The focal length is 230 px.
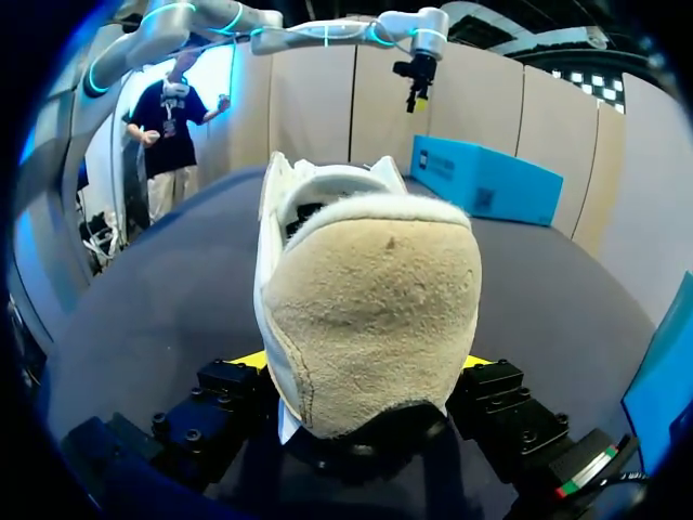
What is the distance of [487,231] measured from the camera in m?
0.352

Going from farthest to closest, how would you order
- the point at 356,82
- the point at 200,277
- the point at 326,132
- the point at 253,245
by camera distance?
the point at 326,132 → the point at 356,82 → the point at 253,245 → the point at 200,277

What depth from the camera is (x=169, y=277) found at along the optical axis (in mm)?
193

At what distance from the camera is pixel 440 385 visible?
61mm

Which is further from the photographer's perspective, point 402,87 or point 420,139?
point 402,87

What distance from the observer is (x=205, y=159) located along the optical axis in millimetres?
1501

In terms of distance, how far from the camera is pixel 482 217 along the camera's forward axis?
410mm

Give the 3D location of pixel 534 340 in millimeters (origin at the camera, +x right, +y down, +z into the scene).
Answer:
(157, 67, 155)

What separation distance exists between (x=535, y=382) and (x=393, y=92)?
5.987 feet

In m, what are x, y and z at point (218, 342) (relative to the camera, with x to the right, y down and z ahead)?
(-0.108, 0.058, 0.141)

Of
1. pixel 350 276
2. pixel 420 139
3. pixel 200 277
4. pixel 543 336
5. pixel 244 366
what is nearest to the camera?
pixel 350 276

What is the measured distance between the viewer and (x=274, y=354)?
0.063m

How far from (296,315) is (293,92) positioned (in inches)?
77.71

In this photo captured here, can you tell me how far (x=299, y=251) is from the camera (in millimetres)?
54

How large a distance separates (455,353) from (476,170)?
0.403m

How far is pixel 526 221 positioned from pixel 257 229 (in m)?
0.553

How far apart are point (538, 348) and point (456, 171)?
1.261 feet

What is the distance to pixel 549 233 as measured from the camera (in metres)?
0.401

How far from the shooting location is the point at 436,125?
151.0 cm

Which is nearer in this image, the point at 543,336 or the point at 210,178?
the point at 543,336

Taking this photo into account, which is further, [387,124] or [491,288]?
[387,124]

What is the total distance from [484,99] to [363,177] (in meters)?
2.040

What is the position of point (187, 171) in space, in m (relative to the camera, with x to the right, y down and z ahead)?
(-1.023, -0.558, 0.966)
